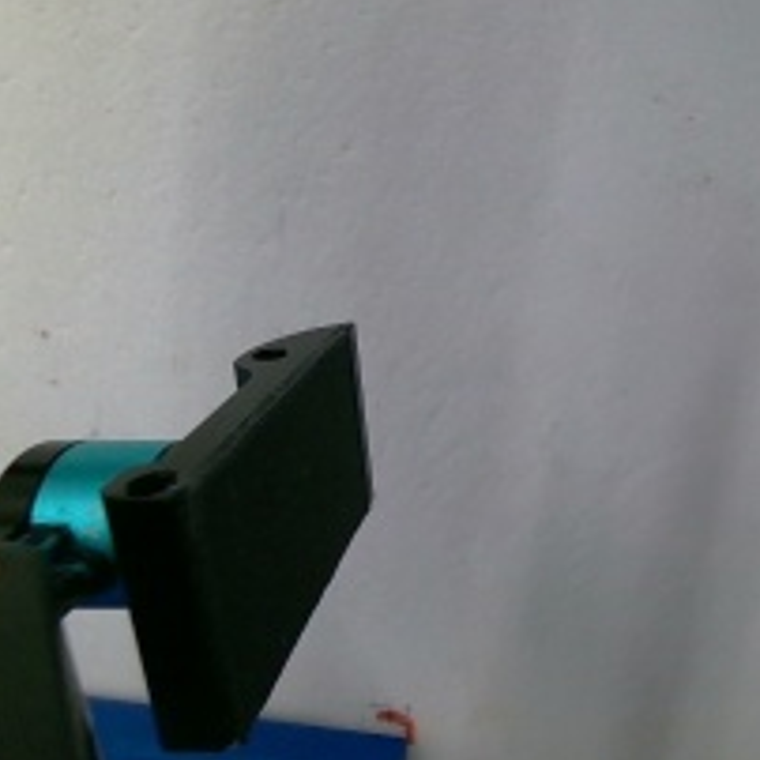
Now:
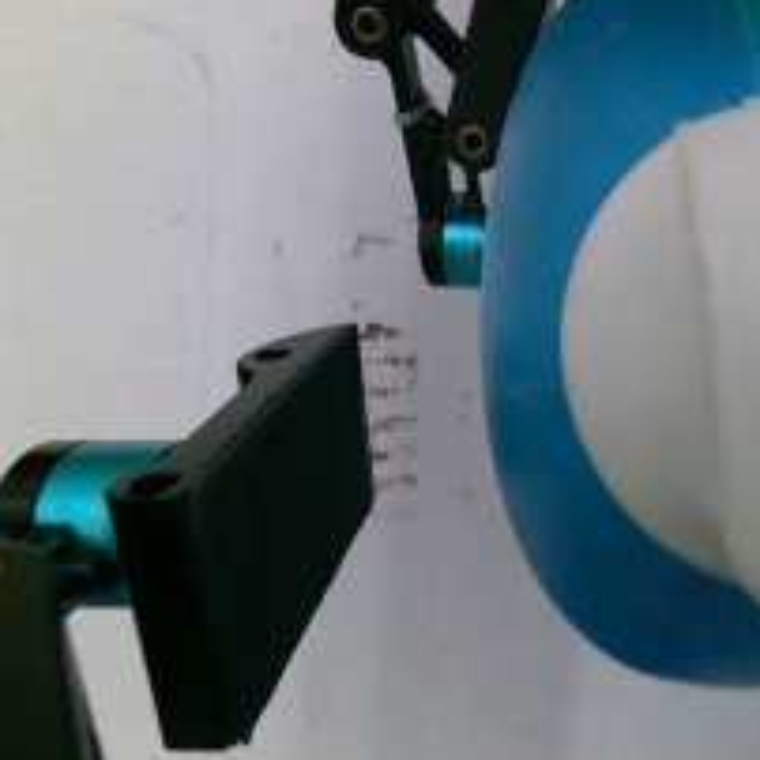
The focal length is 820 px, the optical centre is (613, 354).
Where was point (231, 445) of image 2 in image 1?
on the gripper
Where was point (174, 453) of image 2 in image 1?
on the gripper
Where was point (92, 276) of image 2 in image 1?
out of view
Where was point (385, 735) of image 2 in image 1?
[41, 215]
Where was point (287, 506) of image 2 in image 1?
on the gripper
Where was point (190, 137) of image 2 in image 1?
out of view
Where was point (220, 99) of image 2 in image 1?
out of view
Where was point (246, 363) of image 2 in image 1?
on the gripper
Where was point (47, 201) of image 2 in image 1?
out of view
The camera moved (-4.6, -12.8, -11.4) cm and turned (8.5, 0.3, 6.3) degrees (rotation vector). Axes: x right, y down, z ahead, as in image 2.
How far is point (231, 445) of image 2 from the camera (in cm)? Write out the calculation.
In image 1: it moves with the camera, so can't triangulate
Depth by eye ≈ 7.2 cm
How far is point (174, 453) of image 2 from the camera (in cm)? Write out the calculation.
In image 1: it moves with the camera, so can't triangulate
Depth by eye ≈ 7.3 cm
